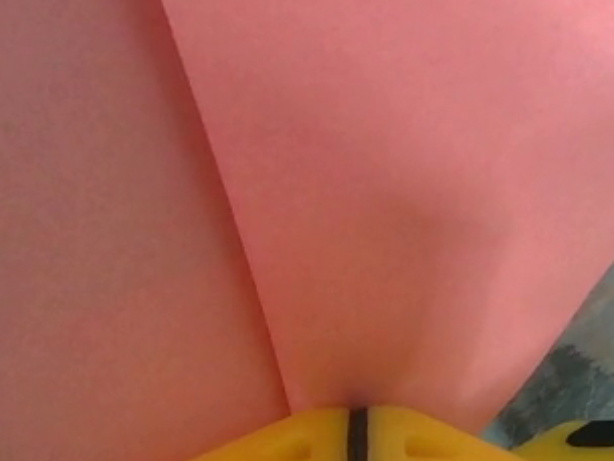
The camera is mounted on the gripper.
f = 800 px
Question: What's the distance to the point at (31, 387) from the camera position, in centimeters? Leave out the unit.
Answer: 6.6

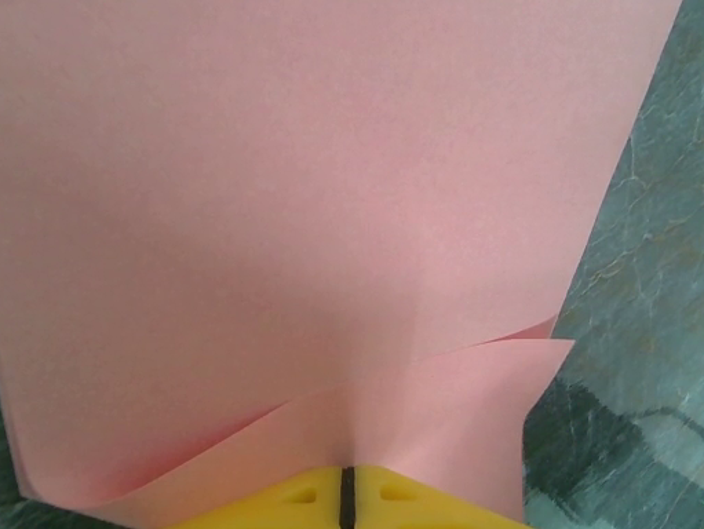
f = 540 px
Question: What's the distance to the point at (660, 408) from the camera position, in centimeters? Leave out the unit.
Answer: 18.0

